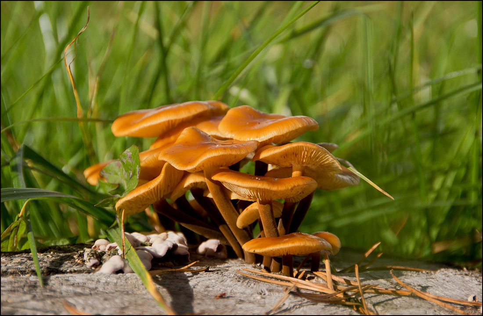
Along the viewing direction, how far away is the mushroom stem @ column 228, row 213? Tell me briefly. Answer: Somewhere near 6.4 in.
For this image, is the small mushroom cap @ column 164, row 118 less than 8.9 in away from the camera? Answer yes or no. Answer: Yes.
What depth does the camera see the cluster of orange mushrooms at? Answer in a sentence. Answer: It's 6.3 in away.
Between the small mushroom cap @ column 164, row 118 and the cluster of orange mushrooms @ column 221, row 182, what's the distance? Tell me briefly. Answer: Looks like 1.3 in.
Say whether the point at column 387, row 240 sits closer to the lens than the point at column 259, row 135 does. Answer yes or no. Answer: No.
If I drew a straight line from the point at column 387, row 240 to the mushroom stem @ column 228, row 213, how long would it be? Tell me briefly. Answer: Roughly 4.3 in.
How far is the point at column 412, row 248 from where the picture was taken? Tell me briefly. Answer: Estimated at 9.2 in.
